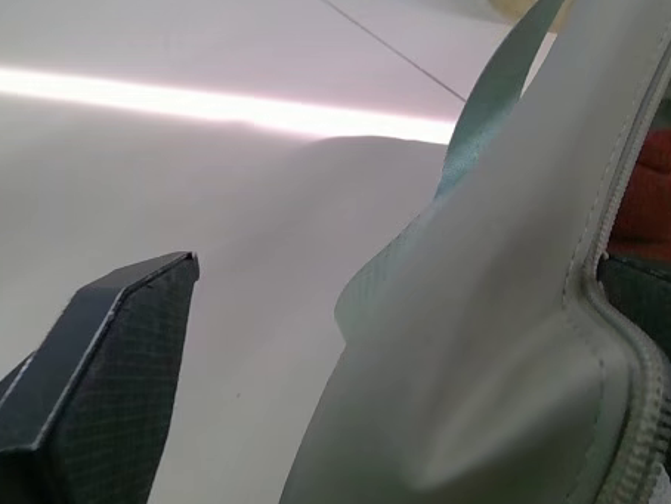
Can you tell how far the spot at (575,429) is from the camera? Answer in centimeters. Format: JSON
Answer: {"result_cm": 7.6}
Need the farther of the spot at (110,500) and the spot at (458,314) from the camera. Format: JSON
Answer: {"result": "spot at (458,314)"}
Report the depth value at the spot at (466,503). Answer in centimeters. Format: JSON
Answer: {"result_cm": 8.1}
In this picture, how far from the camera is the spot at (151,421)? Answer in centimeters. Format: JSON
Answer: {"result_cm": 7.9}
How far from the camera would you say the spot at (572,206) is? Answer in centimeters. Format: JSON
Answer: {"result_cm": 9.0}
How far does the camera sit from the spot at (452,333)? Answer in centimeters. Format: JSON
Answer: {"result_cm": 8.8}
